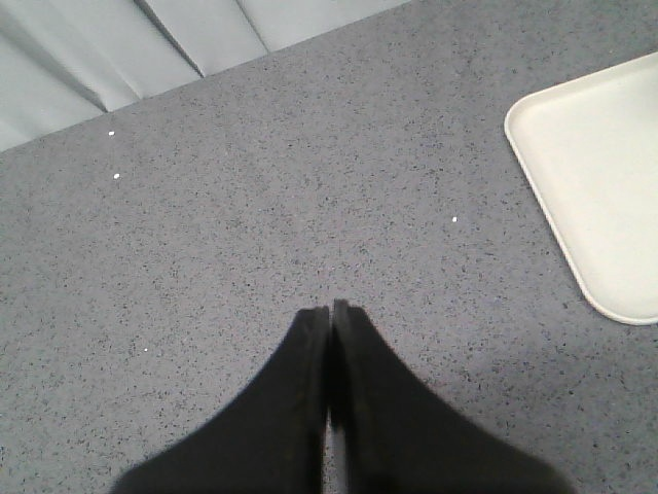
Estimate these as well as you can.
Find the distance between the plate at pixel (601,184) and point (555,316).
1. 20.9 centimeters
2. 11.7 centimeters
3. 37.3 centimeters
2
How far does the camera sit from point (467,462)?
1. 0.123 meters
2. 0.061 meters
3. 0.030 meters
2
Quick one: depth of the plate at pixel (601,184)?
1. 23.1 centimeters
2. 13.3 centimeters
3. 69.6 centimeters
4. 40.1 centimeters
4
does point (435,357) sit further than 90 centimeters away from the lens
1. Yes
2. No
2
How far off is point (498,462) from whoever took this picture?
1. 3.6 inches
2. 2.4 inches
2
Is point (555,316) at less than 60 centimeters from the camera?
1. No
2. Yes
2
